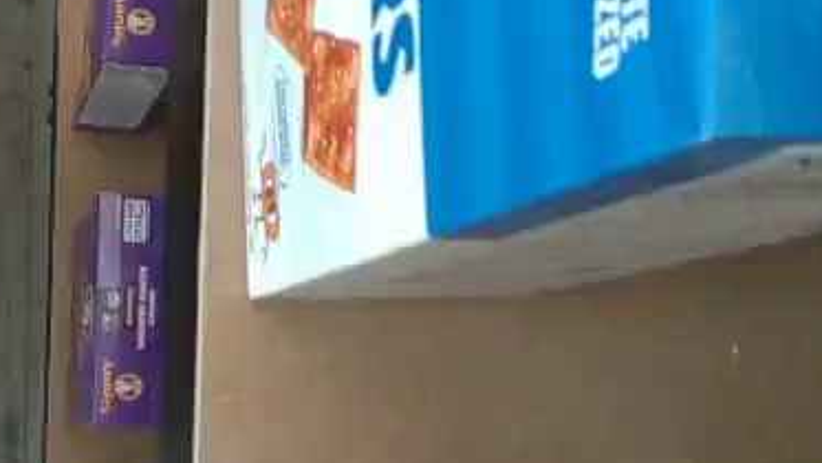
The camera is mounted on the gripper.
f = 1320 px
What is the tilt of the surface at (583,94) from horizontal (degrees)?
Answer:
89
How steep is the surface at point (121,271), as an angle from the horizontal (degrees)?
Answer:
4
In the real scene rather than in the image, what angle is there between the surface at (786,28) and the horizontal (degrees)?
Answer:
16
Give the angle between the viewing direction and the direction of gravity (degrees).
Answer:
19
